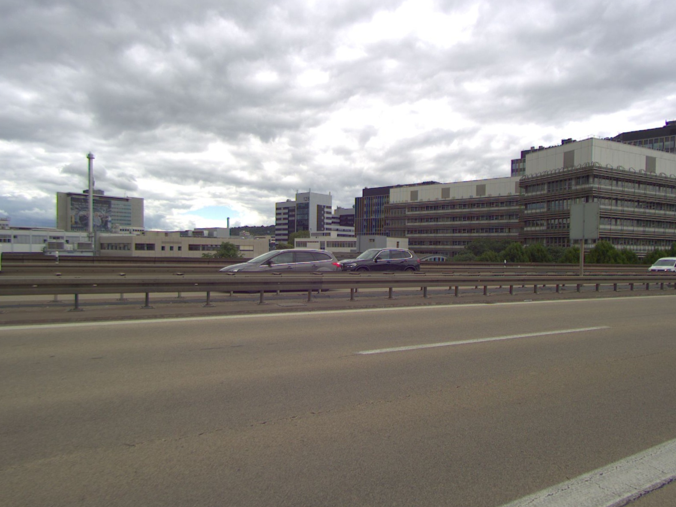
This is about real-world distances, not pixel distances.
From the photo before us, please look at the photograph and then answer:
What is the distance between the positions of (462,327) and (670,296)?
1234 cm

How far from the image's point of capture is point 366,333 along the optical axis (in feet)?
23.8

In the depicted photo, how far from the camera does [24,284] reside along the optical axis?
782 cm

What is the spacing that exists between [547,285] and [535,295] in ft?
11.1

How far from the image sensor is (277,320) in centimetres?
810

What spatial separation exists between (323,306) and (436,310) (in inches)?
106

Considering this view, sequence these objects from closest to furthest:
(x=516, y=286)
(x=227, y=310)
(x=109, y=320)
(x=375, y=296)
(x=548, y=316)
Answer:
(x=109, y=320) → (x=227, y=310) → (x=548, y=316) → (x=375, y=296) → (x=516, y=286)

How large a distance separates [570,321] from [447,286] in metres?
5.73

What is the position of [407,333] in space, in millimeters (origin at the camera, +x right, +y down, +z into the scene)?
(1198, 1323, 7293)

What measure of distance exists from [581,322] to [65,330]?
9.86 meters

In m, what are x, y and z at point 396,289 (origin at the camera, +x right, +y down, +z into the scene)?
(1.84, 1.09, 13.32)

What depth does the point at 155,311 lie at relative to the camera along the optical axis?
8400 millimetres

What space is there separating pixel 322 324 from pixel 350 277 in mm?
3764

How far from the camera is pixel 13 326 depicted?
6.68 metres

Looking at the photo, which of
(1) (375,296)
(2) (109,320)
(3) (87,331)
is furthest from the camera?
(1) (375,296)

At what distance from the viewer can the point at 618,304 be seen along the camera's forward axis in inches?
495

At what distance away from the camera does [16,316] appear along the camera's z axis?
7284 mm

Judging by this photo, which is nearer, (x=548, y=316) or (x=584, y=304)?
(x=548, y=316)

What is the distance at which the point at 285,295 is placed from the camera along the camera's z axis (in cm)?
1141

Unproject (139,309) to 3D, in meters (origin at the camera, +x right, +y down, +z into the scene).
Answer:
(-4.02, 1.08, 8.46)

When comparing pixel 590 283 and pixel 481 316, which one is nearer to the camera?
pixel 481 316

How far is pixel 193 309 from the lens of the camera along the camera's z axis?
886cm

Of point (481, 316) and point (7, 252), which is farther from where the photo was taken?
point (7, 252)
